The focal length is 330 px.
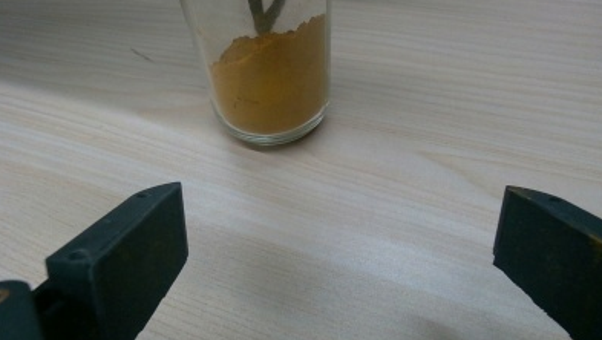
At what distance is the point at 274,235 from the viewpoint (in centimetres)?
19.2

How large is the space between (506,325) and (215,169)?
0.187 m

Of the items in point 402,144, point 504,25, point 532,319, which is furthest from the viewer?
point 504,25

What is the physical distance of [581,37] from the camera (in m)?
0.318

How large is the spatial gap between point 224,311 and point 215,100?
0.442ft

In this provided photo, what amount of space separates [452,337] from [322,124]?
0.160 meters

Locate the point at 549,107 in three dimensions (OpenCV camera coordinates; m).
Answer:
(0.192, -0.048, 0.252)

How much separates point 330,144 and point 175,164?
10.9cm

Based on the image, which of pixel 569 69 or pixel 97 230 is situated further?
pixel 569 69

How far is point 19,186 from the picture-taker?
224 mm

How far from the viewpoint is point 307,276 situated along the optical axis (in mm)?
174

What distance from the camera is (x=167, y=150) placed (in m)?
0.240

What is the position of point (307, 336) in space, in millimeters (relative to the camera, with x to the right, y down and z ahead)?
(3, 78, 155)

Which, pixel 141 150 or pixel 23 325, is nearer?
pixel 23 325

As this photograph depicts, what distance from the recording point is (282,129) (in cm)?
22.5

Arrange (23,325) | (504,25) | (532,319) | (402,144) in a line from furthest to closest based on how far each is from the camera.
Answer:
(504,25)
(402,144)
(532,319)
(23,325)

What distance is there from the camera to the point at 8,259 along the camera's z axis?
0.189 metres

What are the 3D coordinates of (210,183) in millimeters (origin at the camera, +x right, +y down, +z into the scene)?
(-59, 9, 219)

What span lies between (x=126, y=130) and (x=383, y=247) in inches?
8.15

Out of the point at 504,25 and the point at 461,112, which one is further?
the point at 504,25

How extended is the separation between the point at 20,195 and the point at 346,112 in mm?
230

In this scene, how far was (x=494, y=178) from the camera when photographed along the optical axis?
0.210 meters

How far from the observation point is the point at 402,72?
11.36 inches
